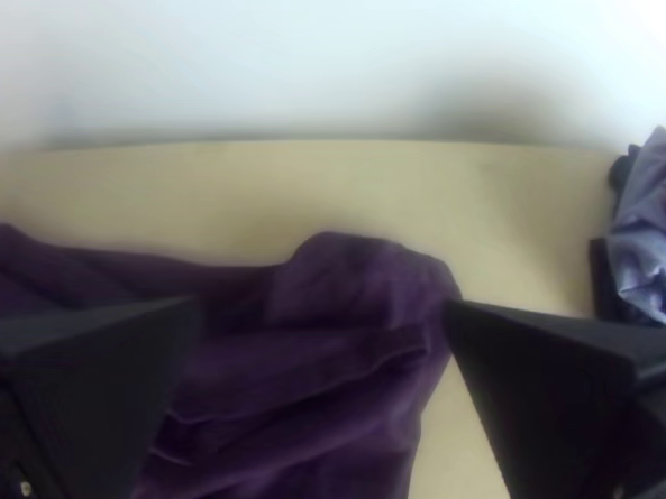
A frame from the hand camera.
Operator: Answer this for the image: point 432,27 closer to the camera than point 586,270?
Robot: Nope
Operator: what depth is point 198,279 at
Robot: 27.7 centimeters
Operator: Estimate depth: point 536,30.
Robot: 35.6 centimeters
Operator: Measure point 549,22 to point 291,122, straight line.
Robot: 38.2 centimeters
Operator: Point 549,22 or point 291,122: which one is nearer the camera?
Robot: Point 549,22
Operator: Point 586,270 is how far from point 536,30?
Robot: 29.4 centimeters
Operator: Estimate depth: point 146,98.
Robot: 53.8 centimeters
